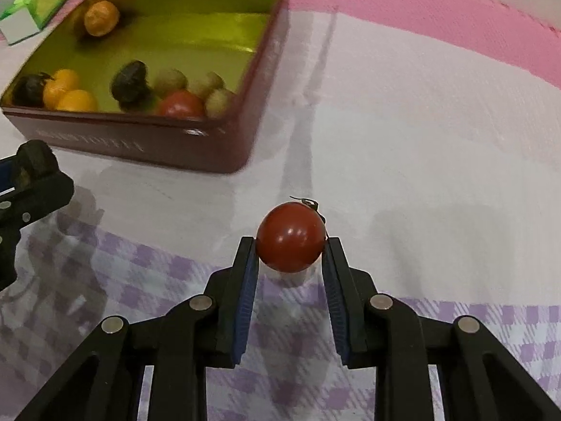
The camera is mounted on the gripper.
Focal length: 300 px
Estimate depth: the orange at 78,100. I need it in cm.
about 18.0cm
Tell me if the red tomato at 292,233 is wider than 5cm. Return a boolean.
false
